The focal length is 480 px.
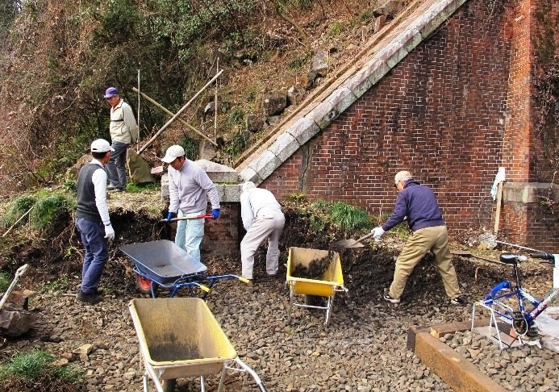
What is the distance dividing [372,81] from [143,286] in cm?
514

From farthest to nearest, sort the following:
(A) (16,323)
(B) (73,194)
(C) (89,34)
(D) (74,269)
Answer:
(C) (89,34) → (B) (73,194) → (D) (74,269) → (A) (16,323)

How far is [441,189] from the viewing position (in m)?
9.02

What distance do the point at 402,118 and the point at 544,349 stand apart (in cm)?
495

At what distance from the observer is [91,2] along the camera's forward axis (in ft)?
42.2

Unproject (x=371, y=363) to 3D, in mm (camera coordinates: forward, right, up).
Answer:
(4961, 959, -1745)

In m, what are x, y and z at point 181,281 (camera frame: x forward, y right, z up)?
(5.14, -1.06, -0.93)

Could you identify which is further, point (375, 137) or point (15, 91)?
point (15, 91)

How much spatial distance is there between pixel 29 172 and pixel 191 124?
4.07 m

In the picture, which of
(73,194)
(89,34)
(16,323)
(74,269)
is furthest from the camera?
(89,34)

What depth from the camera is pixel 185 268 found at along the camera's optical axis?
566 cm

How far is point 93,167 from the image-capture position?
5688 mm

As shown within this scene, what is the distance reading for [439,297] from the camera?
21.8 ft

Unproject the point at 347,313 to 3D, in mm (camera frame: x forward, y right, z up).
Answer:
(6082, 866, -1500)

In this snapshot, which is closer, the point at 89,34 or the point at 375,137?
the point at 375,137

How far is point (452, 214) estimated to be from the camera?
30.0 ft

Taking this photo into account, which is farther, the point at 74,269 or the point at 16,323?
the point at 74,269

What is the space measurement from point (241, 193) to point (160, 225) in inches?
55.3

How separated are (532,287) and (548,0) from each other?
537 centimetres

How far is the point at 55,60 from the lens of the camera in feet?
39.9

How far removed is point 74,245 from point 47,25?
27.7 ft

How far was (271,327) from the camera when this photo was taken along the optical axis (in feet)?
18.5

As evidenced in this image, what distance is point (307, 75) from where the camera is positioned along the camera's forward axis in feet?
35.6
